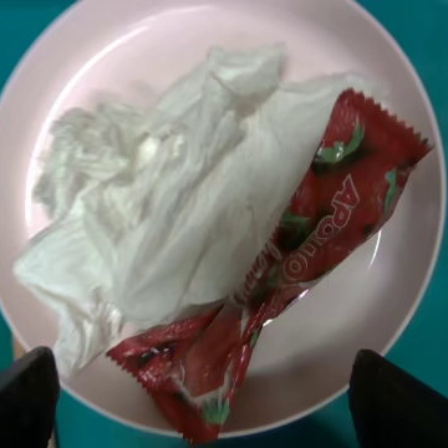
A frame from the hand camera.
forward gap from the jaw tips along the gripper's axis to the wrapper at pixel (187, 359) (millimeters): 40
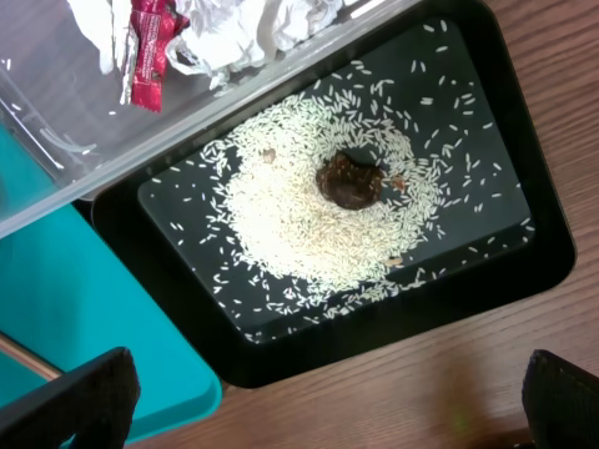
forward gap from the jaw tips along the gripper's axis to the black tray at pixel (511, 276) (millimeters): 168
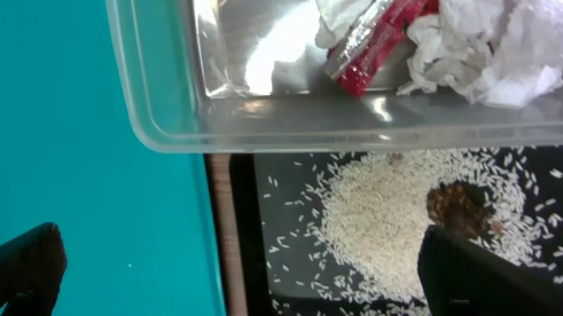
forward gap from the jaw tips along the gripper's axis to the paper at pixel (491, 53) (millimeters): 119
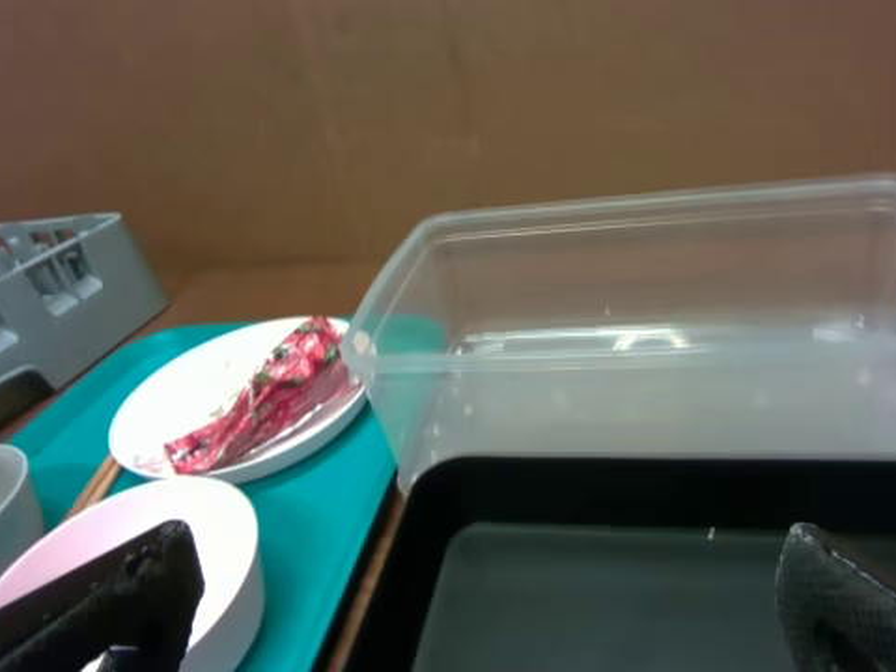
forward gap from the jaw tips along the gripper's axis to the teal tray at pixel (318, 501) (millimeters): 211
